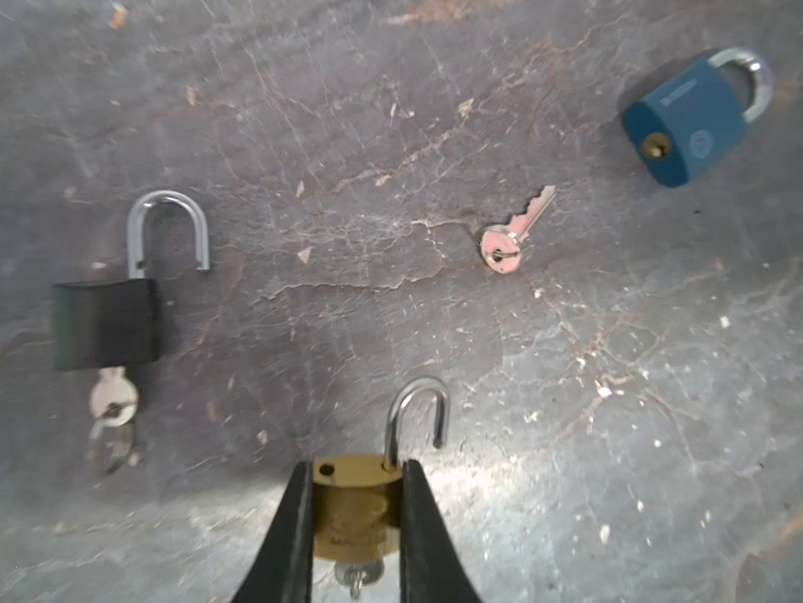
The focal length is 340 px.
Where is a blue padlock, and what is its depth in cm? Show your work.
Location: (685, 124)
Endpoints: (679, 74), (730, 149)
Size in the image = √((730 - 679)² + (149 - 74)²) = 91 px
True size ≈ 3.5 cm
Depth = focal length × true size / size in the image = 340 × 3.5 / 91 = 13.1 cm
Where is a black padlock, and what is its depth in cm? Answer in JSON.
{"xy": [106, 333], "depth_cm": 11.5}
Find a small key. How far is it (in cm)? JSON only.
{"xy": [501, 237], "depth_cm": 13.7}
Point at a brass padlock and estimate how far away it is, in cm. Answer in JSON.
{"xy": [357, 493], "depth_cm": 8.5}
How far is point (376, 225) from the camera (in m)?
0.136
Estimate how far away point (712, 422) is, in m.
0.147
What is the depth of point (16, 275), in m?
0.124
